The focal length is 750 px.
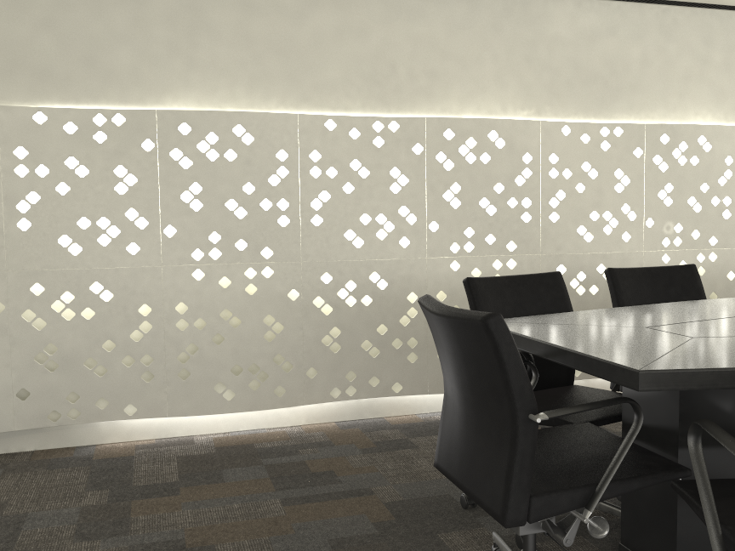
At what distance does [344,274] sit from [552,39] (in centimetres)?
157

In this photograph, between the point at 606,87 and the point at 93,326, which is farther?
the point at 606,87

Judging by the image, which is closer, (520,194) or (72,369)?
(72,369)

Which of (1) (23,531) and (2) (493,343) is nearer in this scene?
(2) (493,343)

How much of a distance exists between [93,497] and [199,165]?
1.39 m

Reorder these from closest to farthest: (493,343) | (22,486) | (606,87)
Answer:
1. (493,343)
2. (22,486)
3. (606,87)

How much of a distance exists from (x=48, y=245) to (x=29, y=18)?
91 centimetres

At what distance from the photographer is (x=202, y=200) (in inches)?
128

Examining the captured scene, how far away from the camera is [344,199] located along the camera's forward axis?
134 inches

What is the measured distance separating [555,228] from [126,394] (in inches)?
84.3

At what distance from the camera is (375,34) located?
345 centimetres

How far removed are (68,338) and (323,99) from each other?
150 cm

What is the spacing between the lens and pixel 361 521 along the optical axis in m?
2.36

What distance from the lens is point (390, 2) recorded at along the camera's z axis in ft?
11.4

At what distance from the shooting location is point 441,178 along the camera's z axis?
11.6 ft

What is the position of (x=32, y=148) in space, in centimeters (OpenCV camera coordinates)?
(-134, -51, 305)

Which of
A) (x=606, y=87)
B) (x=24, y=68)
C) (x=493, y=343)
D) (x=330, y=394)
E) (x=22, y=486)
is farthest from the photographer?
(x=606, y=87)

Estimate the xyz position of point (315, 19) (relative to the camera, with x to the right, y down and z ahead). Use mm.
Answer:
(-233, -1141, 3375)

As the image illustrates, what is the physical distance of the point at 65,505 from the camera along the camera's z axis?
2560 mm

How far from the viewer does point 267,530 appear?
2316mm

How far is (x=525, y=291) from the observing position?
2509 mm

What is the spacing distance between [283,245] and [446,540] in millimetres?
1579

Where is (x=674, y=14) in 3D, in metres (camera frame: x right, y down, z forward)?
(1.59, -1.36, 3.88)
